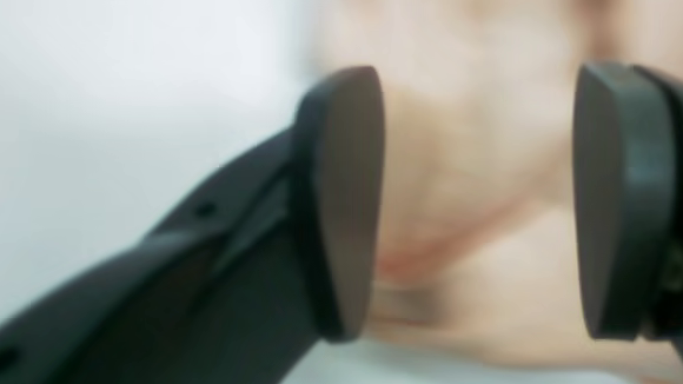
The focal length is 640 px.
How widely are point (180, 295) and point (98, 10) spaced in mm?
209

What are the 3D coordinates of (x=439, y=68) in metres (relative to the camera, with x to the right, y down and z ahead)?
(0.028, -0.035, 0.179)

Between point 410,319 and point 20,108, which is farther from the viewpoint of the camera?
point 20,108

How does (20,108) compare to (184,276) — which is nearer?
(184,276)

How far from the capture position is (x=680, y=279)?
0.266 ft

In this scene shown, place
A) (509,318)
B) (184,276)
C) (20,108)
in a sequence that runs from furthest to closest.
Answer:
(20,108), (509,318), (184,276)

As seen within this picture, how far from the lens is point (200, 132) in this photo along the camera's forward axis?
0.786ft

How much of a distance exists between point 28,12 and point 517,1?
19.1cm

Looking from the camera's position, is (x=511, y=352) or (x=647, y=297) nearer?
(x=647, y=297)

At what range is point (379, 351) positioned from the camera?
0.213 m

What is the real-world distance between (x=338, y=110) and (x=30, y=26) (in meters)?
0.210

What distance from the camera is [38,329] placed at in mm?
70

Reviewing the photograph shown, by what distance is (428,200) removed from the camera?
18.7 centimetres

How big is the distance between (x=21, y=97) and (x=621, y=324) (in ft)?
0.816

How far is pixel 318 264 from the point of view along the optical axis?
9.4 centimetres

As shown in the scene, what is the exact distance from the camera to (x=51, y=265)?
0.266m

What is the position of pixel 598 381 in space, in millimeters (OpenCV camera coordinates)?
(76, 57, 184)

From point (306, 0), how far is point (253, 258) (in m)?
0.154

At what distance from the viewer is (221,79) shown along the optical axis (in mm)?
236

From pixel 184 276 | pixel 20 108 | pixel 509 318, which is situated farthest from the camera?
pixel 20 108

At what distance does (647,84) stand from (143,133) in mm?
200

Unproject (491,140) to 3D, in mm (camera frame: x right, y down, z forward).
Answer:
(42, -14, 177)

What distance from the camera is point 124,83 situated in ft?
0.830
